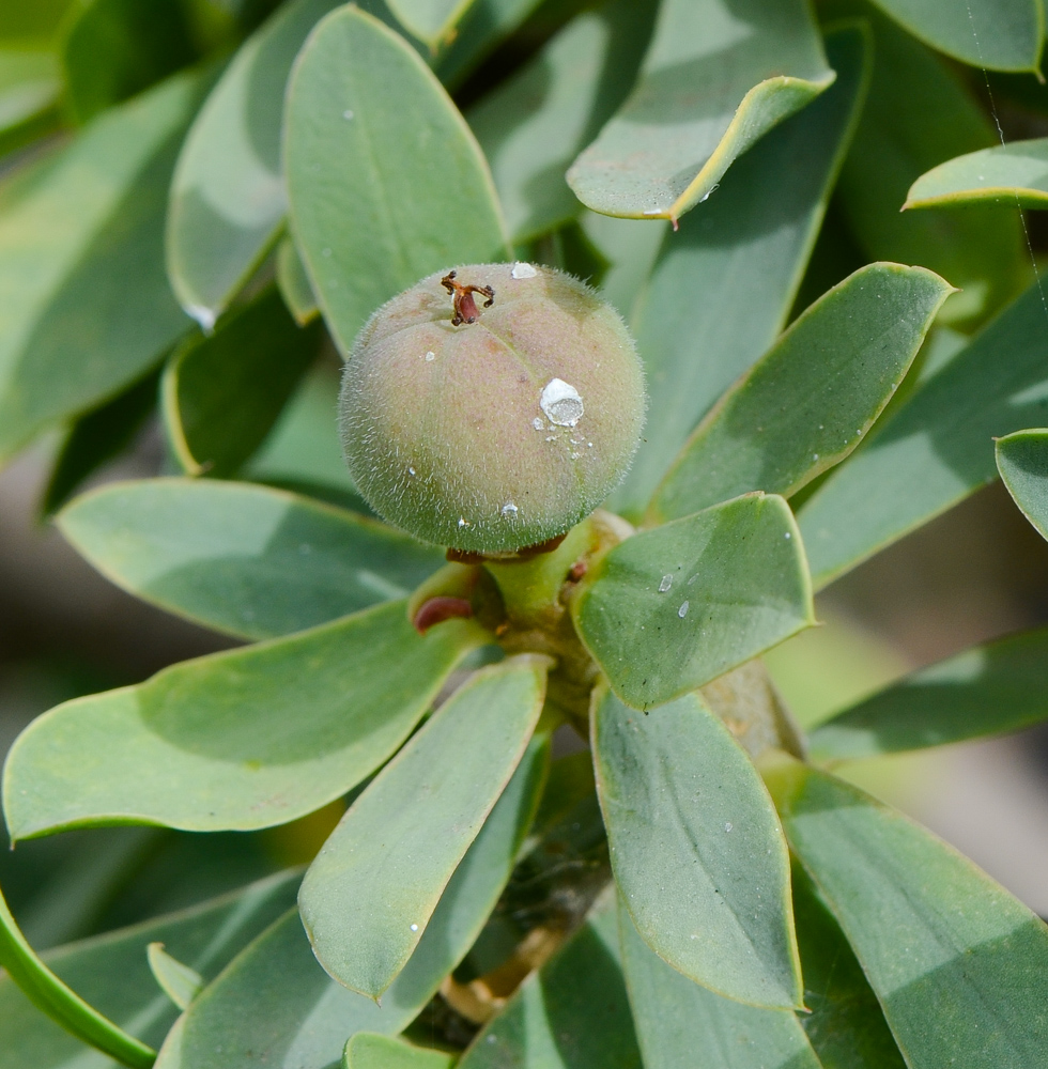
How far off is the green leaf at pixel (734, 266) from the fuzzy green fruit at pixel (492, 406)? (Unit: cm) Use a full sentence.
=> Taking depth into account, the fuzzy green fruit at pixel (492, 406) and the green leaf at pixel (734, 266) are 1.8 cm apart.
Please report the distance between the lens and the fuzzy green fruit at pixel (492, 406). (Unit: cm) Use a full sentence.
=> Looking through the camera, the fuzzy green fruit at pixel (492, 406) is about 5.2 cm away.
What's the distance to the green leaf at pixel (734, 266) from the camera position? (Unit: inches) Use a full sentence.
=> From where the picture was taken, the green leaf at pixel (734, 266) is about 2.6 in away.
